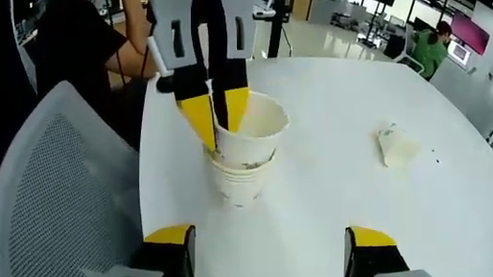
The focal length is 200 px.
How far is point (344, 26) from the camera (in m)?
4.185
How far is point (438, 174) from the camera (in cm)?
33.8
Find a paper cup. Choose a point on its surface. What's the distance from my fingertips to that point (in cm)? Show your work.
Where the fingertips would meet: at (285, 213), depth ≈ 12.8 cm
Paper cup: at (245, 149), depth ≈ 15.9 cm
Forward = object depth − fingertip depth = 15.9 − 12.8 = 3.1 cm
Right of the fingertips ≈ -3.0 cm
Down from the fingertips ≈ -4.1 cm
Distance = √(forward² + right² + down²) = √(3.1² + (-3.0)² + (-4.1)²) = 6.0 cm
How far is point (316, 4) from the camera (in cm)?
371.9
